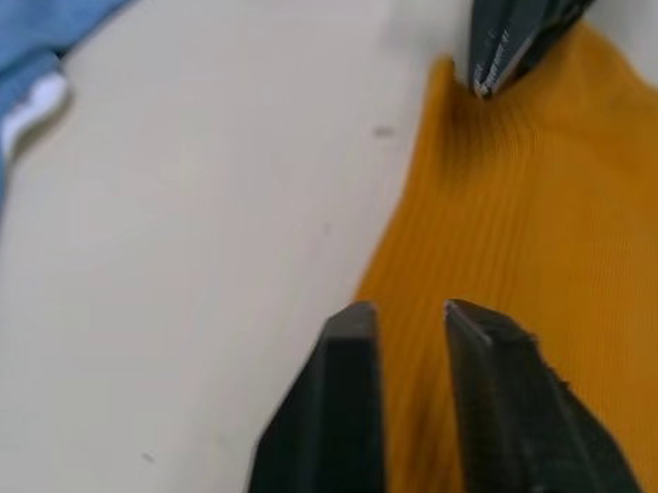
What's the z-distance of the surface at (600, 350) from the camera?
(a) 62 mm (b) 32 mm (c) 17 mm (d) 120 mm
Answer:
d
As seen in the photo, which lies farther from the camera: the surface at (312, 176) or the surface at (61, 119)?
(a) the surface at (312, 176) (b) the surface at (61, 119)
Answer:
b
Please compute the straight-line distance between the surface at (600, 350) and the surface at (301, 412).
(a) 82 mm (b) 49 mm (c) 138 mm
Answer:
a
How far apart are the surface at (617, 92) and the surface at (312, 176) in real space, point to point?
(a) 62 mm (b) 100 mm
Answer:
b
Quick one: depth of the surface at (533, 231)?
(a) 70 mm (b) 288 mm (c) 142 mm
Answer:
c
